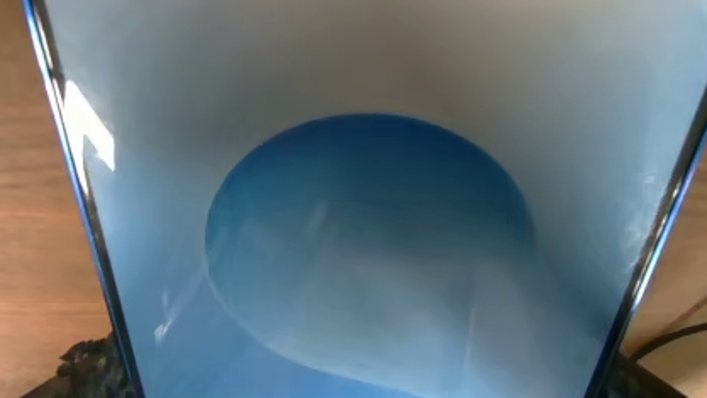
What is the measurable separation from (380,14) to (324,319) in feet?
0.142

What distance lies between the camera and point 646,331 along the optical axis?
1.016 ft

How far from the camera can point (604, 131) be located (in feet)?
0.215

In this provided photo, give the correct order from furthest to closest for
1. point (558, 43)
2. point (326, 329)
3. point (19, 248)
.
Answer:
point (19, 248) → point (326, 329) → point (558, 43)

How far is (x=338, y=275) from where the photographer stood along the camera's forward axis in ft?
0.256

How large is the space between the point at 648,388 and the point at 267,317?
0.056m

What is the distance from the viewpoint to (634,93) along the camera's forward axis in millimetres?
62

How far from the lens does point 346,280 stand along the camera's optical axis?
0.078m

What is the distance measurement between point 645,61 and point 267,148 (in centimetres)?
4.6

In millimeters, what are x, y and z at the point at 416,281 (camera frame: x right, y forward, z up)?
(9, 79, -12)

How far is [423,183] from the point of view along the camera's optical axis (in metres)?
0.072

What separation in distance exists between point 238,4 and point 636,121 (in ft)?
0.159

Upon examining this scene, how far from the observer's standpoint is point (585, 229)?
0.239 feet

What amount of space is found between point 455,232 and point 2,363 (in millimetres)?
256

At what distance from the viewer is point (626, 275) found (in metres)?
0.075

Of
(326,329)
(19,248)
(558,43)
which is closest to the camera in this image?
(558,43)

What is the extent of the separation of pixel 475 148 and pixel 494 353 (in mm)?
34

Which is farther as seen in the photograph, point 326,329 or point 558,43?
point 326,329

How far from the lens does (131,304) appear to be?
79mm

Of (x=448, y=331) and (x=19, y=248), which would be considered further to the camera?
(x=19, y=248)

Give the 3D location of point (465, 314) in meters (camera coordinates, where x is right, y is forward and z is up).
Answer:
(0.016, 0.081, -0.017)

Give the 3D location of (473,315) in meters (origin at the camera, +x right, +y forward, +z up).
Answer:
(0.018, 0.081, -0.017)
